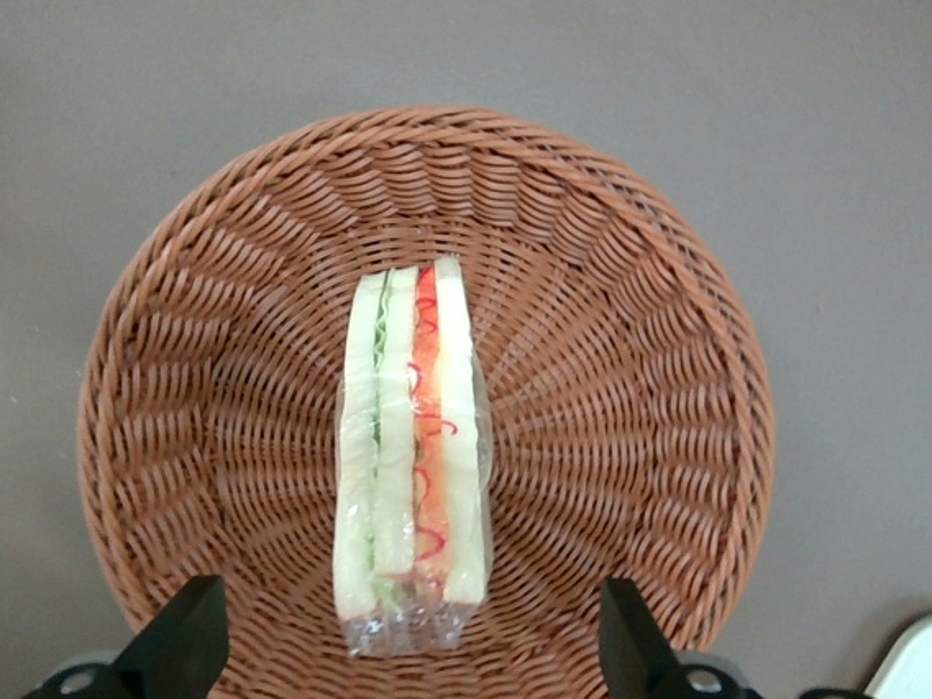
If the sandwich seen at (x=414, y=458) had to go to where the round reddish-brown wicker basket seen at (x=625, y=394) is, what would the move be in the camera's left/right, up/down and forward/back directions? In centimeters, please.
9.4 centimetres right, 2.0 centimetres up, 8.7 centimetres forward
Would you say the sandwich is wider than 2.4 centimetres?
yep
